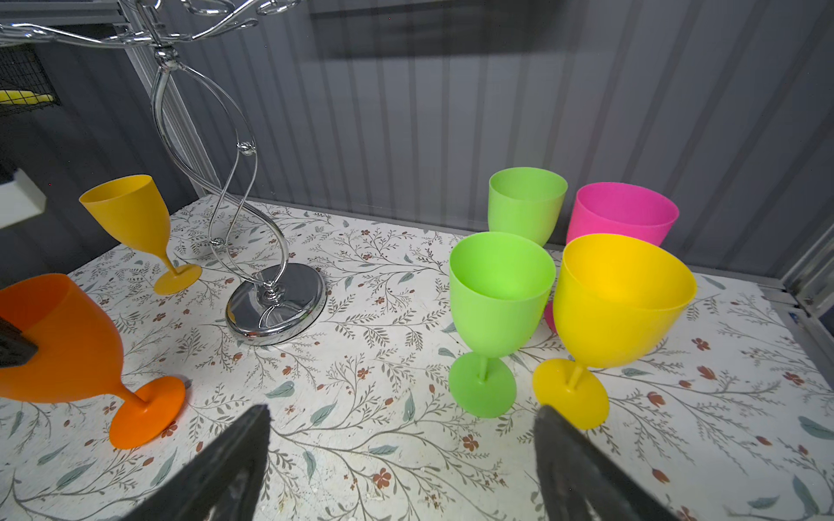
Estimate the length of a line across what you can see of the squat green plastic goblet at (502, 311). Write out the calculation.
Physical size ~ 18.4 cm
Edges: (501, 414), (503, 232)
Size in the image = sqrt((503 - 501)**2 + (414 - 232)**2) = 182 px
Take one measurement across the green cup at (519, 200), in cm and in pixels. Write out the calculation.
Physical size ~ 7.6 cm
Edges: (489, 192), (559, 212)
Size in the image = sqrt((559 - 489)**2 + (212 - 192)**2) = 73 px
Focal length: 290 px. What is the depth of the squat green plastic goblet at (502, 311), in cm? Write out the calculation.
Distance from the camera = focal length * physical size / size in the image = 290 * 18.4 / 182 = 29.3 cm
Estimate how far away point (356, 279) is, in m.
0.484
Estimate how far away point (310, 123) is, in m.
0.599
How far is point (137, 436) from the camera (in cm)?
31.3
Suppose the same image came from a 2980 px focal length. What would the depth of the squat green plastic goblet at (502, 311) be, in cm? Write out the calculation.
Distance from the camera = focal length * physical size / size in the image = 2980 * 18.4 / 182 = 301.3 cm
